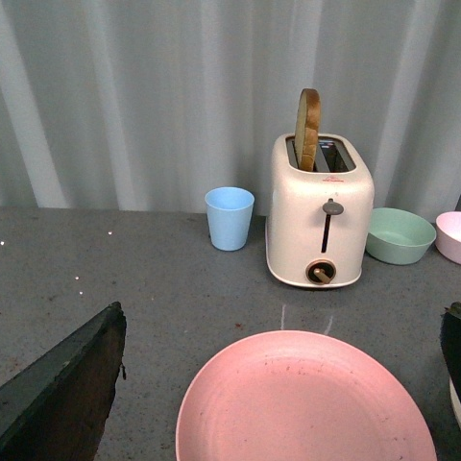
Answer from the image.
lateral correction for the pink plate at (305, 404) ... right
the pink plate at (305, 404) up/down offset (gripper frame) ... down by 27.9 cm
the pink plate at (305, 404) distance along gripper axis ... 17.8 cm
